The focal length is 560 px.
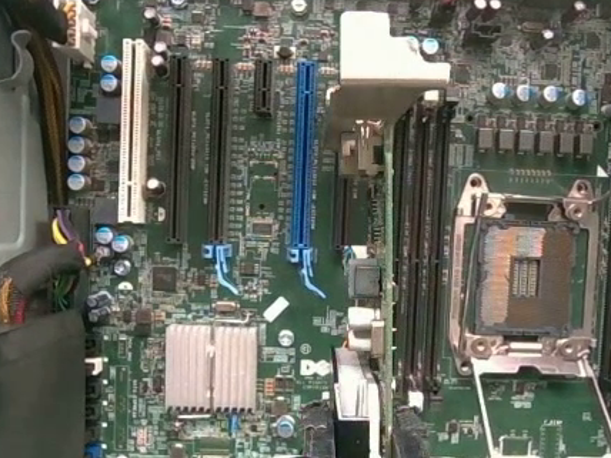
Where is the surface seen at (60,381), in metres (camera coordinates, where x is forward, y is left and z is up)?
(0.231, 0.101, -0.063)

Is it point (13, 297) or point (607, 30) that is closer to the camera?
point (13, 297)

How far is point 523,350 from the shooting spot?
276 millimetres

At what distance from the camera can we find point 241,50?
11.13 inches

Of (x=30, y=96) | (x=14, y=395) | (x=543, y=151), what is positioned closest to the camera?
(x=14, y=395)

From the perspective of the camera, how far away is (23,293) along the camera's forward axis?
0.699 feet

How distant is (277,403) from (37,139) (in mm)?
170

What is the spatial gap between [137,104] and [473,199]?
169 millimetres

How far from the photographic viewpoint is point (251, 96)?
0.283m

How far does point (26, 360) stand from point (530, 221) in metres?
0.234

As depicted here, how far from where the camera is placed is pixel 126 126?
0.267m

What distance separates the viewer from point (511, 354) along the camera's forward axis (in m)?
0.276

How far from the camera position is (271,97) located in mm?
274

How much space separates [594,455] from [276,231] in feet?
0.676

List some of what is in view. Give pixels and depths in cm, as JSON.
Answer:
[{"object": "silver heatsink", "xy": [210, 367], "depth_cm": 27.3}, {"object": "open CPU socket", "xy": [524, 271], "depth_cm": 28.2}]

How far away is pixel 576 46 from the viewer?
28.5 centimetres

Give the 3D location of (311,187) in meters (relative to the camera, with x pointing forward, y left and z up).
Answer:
(0.281, -0.003, 0.020)

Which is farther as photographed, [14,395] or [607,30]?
[607,30]
